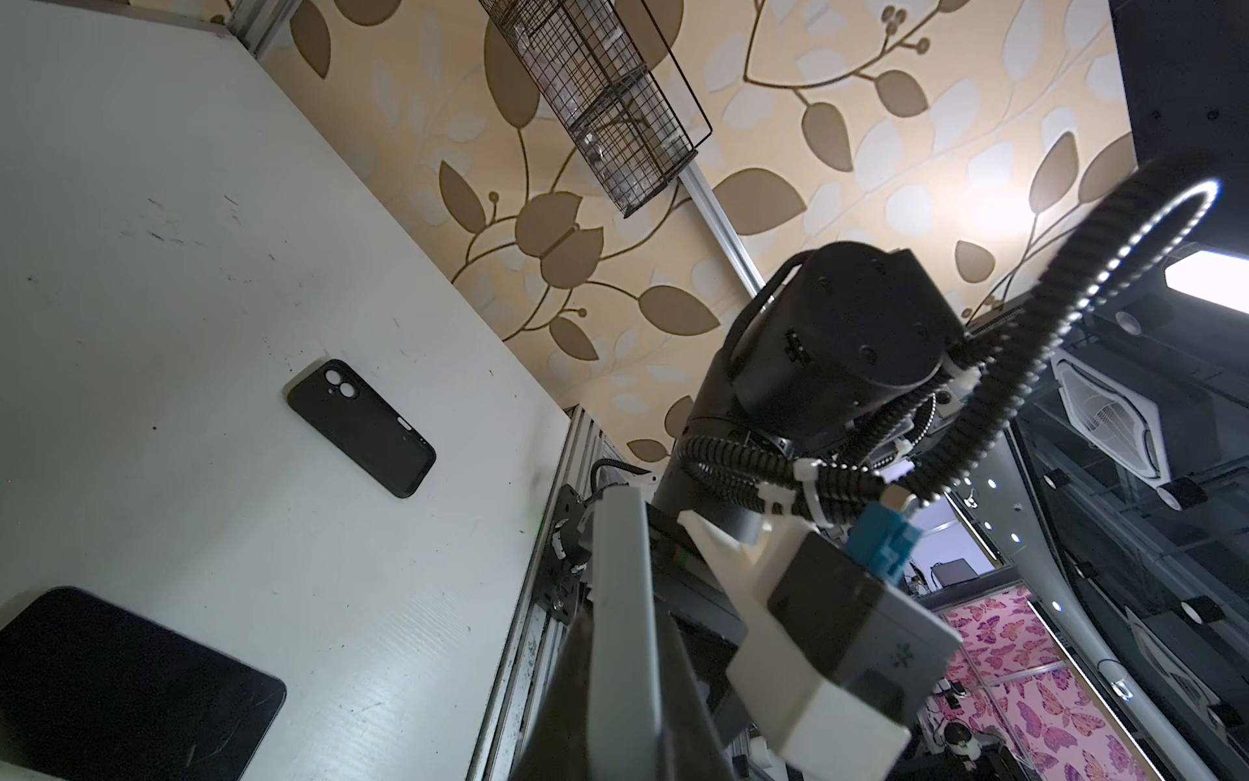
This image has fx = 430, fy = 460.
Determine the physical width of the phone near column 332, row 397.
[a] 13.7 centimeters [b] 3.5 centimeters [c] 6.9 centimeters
[c] 6.9 centimeters

